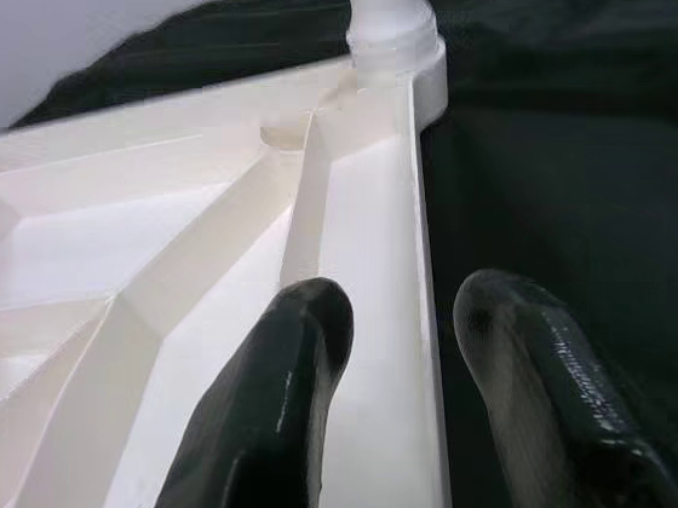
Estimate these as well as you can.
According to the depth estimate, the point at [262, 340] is 72 mm from the camera.
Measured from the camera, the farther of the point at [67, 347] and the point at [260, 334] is the point at [67, 347].
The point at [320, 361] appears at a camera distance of 72 mm.
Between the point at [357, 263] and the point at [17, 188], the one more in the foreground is the point at [357, 263].
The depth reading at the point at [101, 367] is 183 mm.
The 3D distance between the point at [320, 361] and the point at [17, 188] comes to 332 mm.
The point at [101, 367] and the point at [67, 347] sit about 15 mm from each other.
